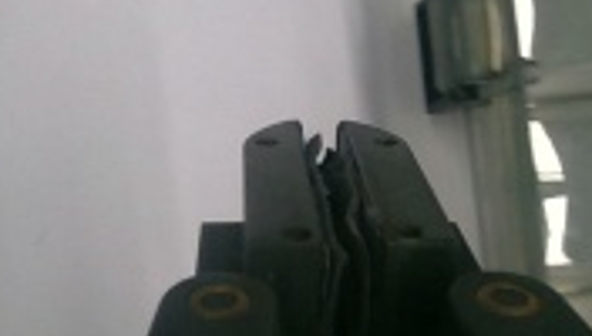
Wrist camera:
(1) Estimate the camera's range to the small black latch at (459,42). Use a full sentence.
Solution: The small black latch at (459,42) sits 14.7 centimeters from the camera.
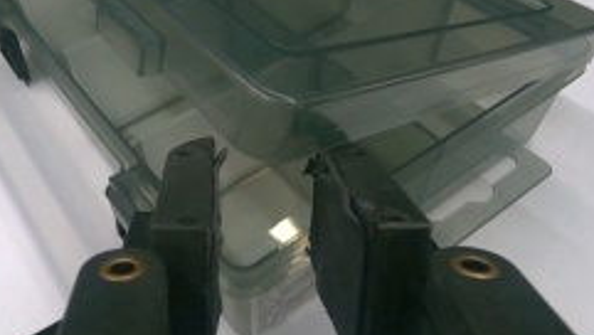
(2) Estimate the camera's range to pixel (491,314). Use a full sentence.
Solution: Pixel (491,314) sits 6.5 centimeters from the camera.
